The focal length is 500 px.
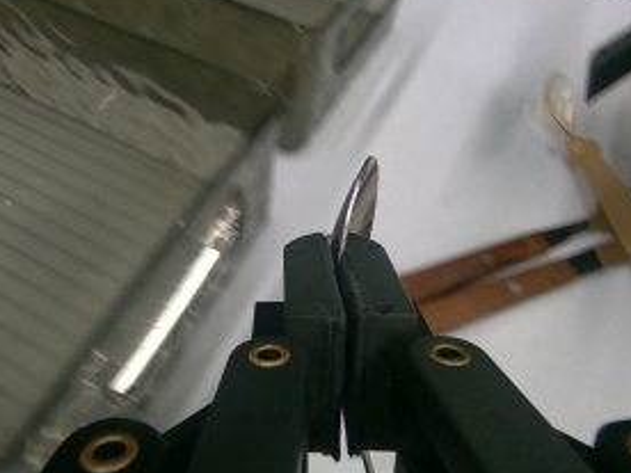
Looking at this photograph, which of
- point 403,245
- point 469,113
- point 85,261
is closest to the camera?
point 85,261

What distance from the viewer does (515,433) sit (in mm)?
57

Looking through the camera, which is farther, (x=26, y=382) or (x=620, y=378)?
(x=620, y=378)

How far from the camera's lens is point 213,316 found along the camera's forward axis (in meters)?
0.218

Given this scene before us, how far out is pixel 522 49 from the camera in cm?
34.9

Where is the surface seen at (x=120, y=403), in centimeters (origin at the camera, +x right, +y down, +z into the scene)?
(-6.7, 5.7, 16.4)

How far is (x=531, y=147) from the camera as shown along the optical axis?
30.1 cm

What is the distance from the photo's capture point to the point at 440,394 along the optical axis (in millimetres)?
63

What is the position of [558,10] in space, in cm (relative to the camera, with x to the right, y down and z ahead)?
(17.9, -16.8, 37.9)

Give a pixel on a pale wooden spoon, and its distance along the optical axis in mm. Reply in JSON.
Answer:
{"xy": [600, 174], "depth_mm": 279}

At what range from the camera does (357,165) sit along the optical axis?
0.275 metres

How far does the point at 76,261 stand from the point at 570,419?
22.9cm

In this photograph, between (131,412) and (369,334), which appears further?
(131,412)

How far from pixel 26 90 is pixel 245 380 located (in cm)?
27.3

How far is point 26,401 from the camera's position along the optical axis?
18.8cm

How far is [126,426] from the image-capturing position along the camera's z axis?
5.9cm

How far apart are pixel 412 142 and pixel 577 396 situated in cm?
15.3

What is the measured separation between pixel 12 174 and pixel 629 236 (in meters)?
0.314
